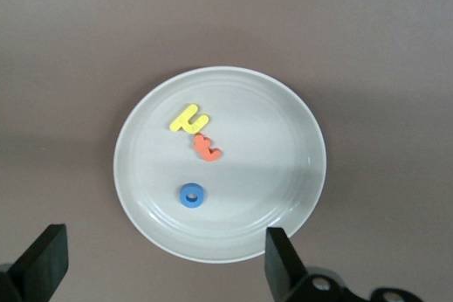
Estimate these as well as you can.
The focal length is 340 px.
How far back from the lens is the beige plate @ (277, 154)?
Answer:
32.7 centimetres.
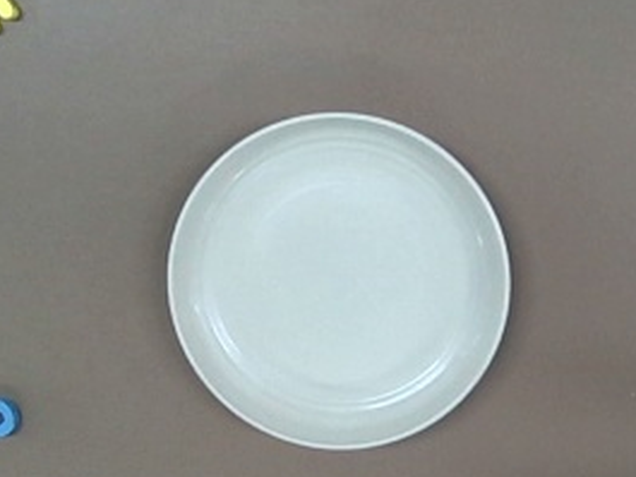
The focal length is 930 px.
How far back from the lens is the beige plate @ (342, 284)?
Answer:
55.7 centimetres.
